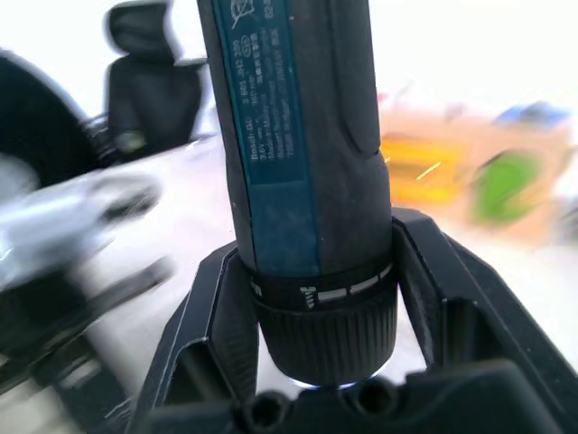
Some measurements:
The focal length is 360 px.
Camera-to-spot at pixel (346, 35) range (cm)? Around 6.2 cm.
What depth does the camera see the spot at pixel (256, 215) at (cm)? Around 7.1 cm.
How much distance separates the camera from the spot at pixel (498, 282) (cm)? Around 6.2 cm.
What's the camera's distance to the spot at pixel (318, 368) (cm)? Around 8.2 cm.
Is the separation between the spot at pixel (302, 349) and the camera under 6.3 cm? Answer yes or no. No.
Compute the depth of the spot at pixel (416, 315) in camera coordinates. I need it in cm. Around 7.0 cm.
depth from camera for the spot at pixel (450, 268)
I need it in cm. Around 6.2 cm.
